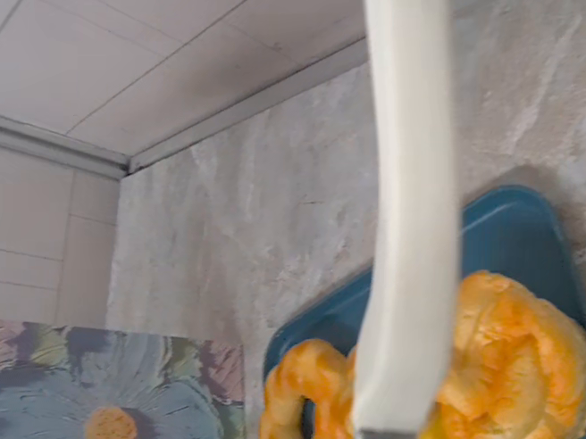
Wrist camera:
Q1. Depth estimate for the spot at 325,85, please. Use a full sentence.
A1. In this image, the depth of the spot at 325,85 is roughly 51.8 centimeters.

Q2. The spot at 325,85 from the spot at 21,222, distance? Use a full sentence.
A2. The segment joining the spot at 325,85 and the spot at 21,222 has a length of 49.4 centimeters.

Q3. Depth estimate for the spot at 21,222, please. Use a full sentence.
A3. Looking through the camera, the spot at 21,222 is about 82.5 centimeters away.

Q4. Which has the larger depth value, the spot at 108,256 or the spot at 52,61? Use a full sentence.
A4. When the spot at 108,256 and the spot at 52,61 are compared by camera distance, the farther is the spot at 108,256.

